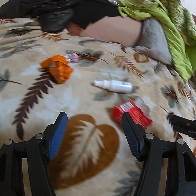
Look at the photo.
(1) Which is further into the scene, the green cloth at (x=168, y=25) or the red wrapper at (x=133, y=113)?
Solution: the green cloth
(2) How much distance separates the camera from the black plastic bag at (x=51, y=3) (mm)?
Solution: about 415 mm
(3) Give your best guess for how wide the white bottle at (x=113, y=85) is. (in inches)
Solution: about 1.2 in
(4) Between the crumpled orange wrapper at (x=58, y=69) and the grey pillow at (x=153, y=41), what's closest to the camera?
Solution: the crumpled orange wrapper
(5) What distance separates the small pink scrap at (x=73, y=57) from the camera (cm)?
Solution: about 33.2 cm
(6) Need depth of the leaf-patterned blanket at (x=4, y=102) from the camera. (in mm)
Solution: about 164 mm
